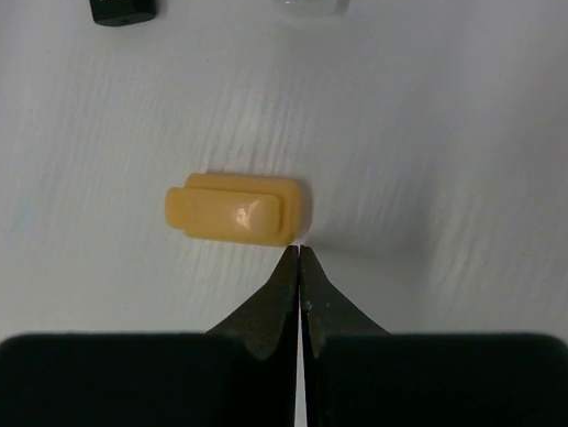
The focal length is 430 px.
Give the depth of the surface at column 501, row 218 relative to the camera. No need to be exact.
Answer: Close to 5in.
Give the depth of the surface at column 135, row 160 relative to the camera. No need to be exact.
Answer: Close to 7in.
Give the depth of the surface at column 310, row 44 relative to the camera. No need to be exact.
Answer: Close to 6in.
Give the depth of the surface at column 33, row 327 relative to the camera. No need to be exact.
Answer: Close to 7in.
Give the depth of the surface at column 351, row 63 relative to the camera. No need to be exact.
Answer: Close to 6in.
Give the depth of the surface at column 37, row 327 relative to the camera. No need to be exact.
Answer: Close to 7in.
